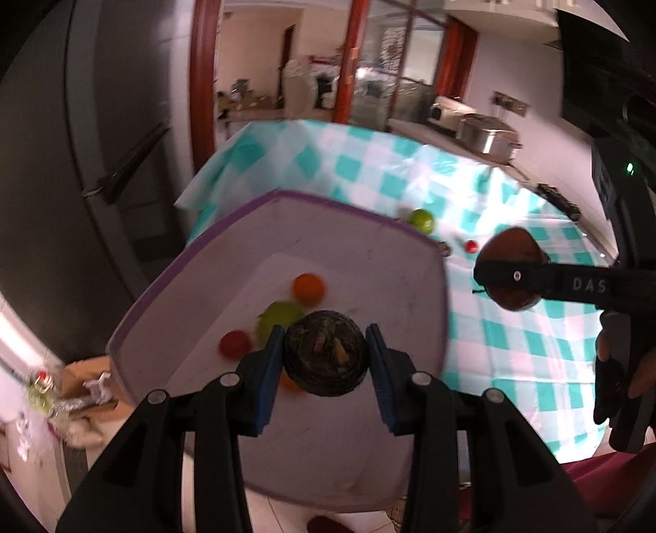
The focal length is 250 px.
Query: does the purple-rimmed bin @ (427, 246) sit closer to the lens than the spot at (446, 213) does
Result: Yes
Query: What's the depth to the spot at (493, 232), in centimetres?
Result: 57
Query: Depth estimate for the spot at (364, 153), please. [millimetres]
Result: 541
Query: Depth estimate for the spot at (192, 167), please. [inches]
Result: 40
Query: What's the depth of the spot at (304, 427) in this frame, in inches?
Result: 9
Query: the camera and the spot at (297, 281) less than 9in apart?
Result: No
